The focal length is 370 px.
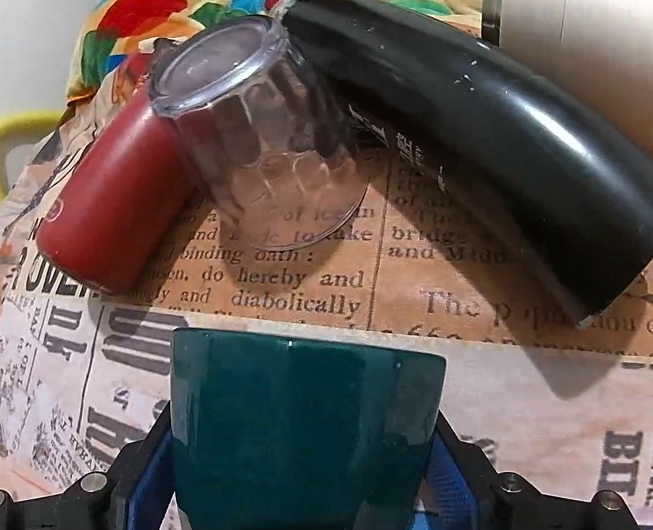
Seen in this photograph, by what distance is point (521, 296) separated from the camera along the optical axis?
12.7 centimetres

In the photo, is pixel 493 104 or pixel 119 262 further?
pixel 119 262

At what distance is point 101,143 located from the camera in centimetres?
15.4

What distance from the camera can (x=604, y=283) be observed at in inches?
3.08

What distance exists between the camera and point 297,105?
11.9 cm

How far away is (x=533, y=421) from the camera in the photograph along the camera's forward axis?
0.11 m

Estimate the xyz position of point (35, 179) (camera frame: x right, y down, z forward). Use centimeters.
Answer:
(-50.2, -17.2, 50.0)

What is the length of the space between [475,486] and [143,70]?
1.699 feet

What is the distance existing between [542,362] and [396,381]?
0.08 metres

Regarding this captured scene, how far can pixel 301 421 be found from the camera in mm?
65

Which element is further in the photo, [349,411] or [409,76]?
[409,76]

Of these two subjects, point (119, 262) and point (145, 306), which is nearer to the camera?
point (119, 262)

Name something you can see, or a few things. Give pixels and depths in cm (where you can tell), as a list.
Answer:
- teal cup (303, 459): 6.4 cm
- black flask (490, 151): 9.8 cm
- cream flask (629, 60)

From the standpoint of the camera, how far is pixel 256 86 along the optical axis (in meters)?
0.10

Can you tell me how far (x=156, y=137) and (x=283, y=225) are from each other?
0.246ft

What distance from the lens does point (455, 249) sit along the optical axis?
143mm

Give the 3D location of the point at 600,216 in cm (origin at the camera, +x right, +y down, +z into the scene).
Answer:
(7.1, -1.5, 7.7)

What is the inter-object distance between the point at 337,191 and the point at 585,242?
9.8 centimetres
